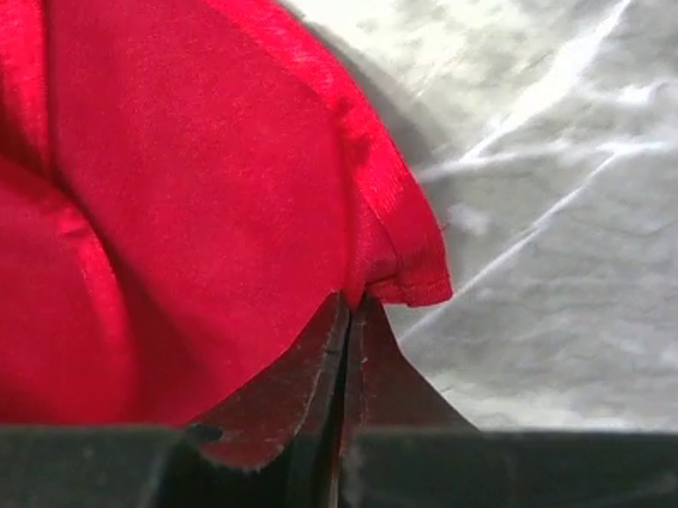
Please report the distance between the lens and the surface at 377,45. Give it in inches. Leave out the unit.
4.9
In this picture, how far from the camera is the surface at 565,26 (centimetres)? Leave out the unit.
11.7
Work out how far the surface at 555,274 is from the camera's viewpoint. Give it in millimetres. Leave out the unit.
142
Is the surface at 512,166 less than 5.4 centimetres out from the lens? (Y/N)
N
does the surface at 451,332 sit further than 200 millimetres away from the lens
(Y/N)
N
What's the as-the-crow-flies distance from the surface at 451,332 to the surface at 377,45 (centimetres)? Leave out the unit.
6.7
